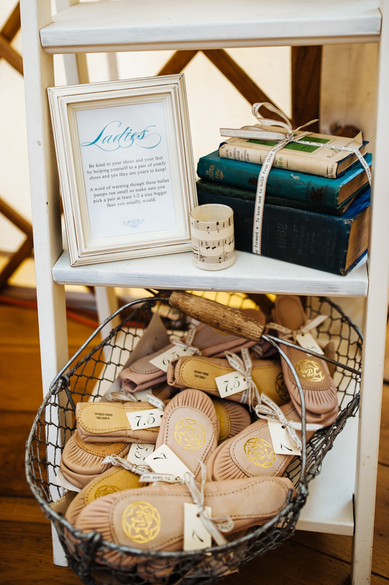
<question>How far does the green cloth book at pixel <286, 180> extend at its longest?
1: 0.426 m 2: 0.209 m</question>
<answer>2</answer>
<question>What's the physical length of the white shelf upper level at pixel <213, 280>?
1: 0.264 m 2: 0.399 m 3: 0.914 m 4: 0.604 m</question>
<answer>2</answer>
<question>depth of the cream ribbon tie on shoe at pixel <201, 511>
1: 0.868 m 2: 1.786 m</question>
<answer>1</answer>
<question>What is the true length of the paper size tag at pixel <195, 529>, not its size in pixels?
1: 0.010 m 2: 0.053 m 3: 0.017 m 4: 0.030 m</question>
<answer>2</answer>
<question>What's the depth of the white shelf upper level at pixel <213, 280> in this frame?
1: 0.500 m 2: 0.263 m 3: 1.814 m 4: 0.952 m</question>
<answer>4</answer>
<question>What is the distance between the camera and the green cloth book at pixel <286, 180>?
1: 9.118 m 2: 4.278 m 3: 2.007 m 4: 0.942 m</question>
<answer>4</answer>
